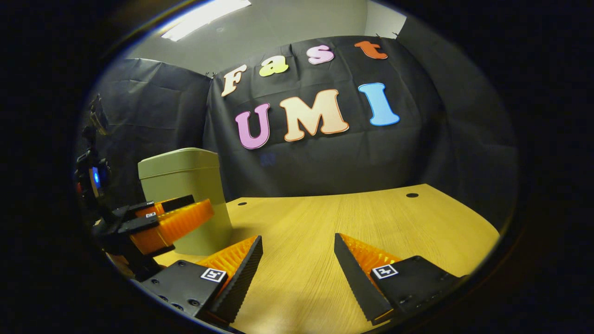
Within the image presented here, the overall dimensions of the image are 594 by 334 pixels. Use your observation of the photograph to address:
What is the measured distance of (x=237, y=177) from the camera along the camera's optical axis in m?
0.97

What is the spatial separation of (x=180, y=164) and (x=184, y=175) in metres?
0.03

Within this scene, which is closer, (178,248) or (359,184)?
(178,248)

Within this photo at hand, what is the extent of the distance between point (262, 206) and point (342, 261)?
0.63m

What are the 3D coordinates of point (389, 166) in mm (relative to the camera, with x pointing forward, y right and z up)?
(605, 441, 81)

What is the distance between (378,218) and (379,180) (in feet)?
1.08

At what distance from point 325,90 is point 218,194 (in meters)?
0.76

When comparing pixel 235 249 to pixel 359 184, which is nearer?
pixel 235 249

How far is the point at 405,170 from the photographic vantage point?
578 millimetres

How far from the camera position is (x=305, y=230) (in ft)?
1.31

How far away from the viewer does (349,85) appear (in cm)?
61.5

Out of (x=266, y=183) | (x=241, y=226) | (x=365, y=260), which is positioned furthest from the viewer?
(x=266, y=183)

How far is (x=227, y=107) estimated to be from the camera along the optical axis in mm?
946

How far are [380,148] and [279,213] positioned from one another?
1.805ft

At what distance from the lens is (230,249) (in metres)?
0.11

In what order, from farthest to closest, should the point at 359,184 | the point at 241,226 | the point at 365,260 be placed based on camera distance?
the point at 359,184
the point at 241,226
the point at 365,260

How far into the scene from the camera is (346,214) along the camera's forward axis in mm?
462

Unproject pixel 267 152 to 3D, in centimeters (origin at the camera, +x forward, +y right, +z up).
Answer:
(84.2, -14.5, 18.9)

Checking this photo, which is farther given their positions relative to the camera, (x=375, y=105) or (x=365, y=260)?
(x=375, y=105)

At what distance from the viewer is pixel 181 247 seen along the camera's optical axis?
0.864 feet

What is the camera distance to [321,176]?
29.31 inches

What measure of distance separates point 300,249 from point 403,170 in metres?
0.61

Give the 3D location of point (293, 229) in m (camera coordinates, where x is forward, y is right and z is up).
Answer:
(0.419, -0.001, -0.155)
